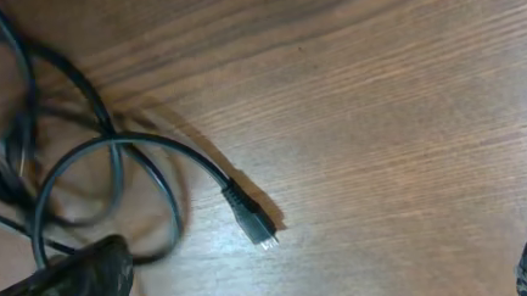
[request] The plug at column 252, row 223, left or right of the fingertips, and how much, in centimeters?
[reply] left by 4.2
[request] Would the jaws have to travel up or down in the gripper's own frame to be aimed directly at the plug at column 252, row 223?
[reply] down
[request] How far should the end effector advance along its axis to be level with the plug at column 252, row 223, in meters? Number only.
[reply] 0.112
